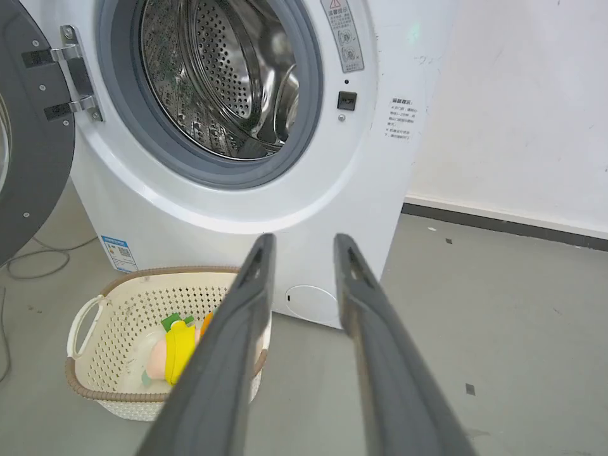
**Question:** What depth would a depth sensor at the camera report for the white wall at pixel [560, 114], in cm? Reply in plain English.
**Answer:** The depth of the white wall at pixel [560, 114] is 76.0 centimeters.

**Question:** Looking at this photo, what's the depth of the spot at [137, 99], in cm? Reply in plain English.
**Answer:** The z-distance from the camera to the spot at [137, 99] is 50.5 centimeters.

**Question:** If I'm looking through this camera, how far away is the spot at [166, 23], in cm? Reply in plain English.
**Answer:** The camera is separated from the spot at [166, 23] by 68.3 centimeters.

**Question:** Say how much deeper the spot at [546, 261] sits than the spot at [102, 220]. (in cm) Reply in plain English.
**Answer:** The depth of the spot at [546, 261] exceeds that of the spot at [102, 220] by 24.6 centimeters.

